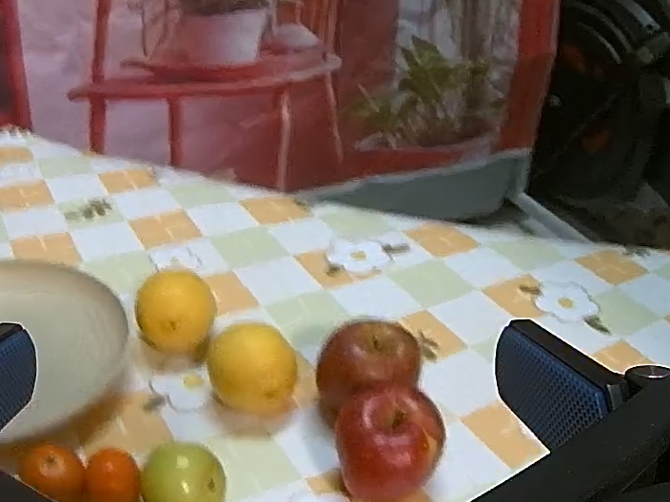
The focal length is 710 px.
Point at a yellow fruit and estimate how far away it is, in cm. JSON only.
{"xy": [252, 365], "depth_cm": 41.3}
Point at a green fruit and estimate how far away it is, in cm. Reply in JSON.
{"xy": [184, 476], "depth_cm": 33.7}
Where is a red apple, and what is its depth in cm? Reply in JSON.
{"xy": [390, 434], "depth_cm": 35.0}
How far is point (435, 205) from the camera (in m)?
1.445
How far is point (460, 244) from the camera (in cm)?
62.2
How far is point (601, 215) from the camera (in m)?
1.491
